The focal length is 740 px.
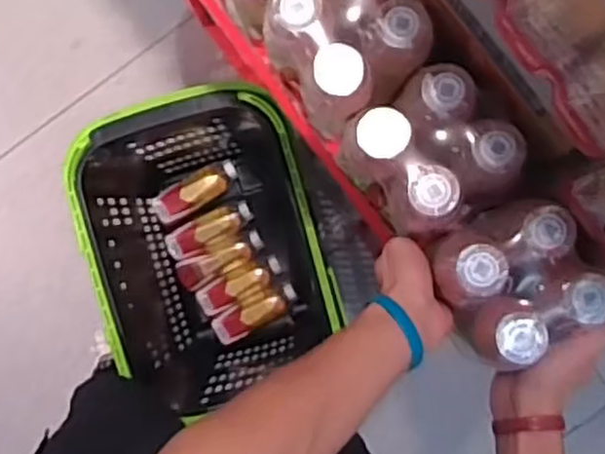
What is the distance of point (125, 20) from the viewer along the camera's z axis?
1754 mm

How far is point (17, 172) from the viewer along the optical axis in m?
1.708

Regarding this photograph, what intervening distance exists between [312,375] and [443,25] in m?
0.340

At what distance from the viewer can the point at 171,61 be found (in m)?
1.724

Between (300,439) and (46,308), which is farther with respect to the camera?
(46,308)

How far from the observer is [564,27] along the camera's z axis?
429 millimetres

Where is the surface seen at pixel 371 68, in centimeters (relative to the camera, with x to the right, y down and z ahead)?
(6.1, -14.0, 65.4)

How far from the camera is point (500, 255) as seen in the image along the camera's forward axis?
623 mm

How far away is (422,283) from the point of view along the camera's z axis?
64.8cm

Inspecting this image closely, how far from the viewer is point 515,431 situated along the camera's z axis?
2.146 feet

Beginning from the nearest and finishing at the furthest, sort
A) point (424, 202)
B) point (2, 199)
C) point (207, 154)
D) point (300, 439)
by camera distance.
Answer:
point (300, 439) → point (424, 202) → point (207, 154) → point (2, 199)

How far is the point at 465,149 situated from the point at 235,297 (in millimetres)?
1011

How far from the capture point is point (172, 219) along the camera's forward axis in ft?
5.024

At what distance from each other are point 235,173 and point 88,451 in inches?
34.09

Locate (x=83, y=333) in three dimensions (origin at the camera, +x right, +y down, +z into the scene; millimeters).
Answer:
(-487, 237, 1625)

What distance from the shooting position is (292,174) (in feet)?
3.962

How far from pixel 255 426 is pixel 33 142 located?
4.635 ft

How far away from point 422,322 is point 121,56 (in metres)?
1.355

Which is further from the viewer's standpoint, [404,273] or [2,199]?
[2,199]

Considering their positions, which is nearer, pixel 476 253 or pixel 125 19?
pixel 476 253

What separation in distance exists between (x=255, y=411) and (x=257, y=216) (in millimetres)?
1093

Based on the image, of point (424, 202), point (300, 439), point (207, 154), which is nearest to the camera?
point (300, 439)

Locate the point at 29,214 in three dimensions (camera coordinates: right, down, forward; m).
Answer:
(-0.624, -0.028, 1.671)
